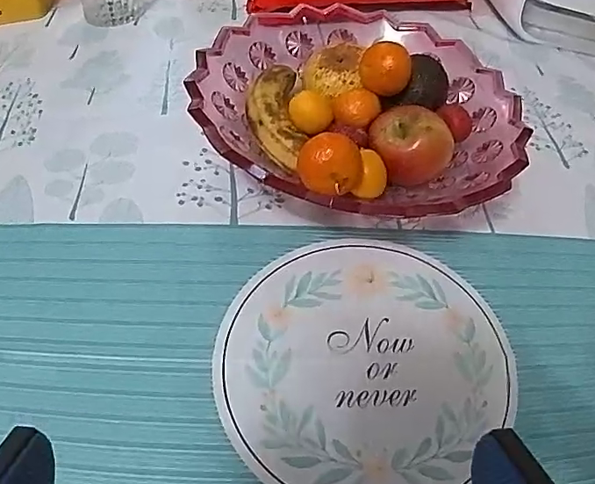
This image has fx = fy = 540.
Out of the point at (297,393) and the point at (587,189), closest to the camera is the point at (297,393).
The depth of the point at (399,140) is 16 inches.
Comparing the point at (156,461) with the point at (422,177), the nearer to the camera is the point at (156,461).
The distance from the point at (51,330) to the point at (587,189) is 19 inches.
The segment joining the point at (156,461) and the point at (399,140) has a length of 11 inches.
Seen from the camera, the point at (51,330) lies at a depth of 13 inches.
